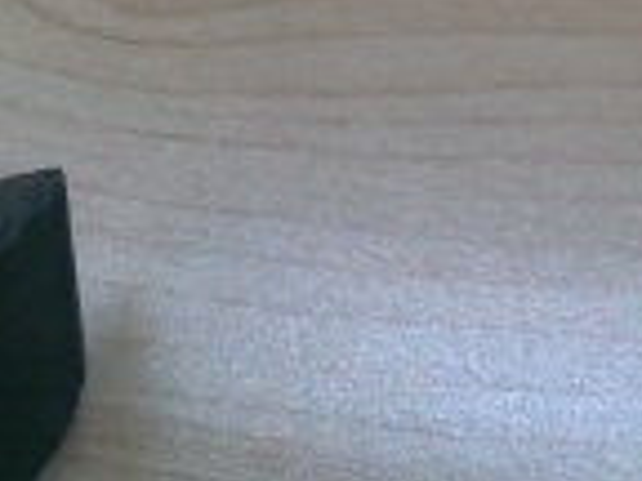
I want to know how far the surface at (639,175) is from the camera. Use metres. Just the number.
0.112
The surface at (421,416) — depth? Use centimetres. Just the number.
10.3
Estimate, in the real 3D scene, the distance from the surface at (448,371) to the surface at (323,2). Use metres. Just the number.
0.051
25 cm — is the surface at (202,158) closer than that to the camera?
Yes.
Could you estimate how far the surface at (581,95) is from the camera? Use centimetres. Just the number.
11.6
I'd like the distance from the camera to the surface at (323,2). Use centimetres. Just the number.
12.4
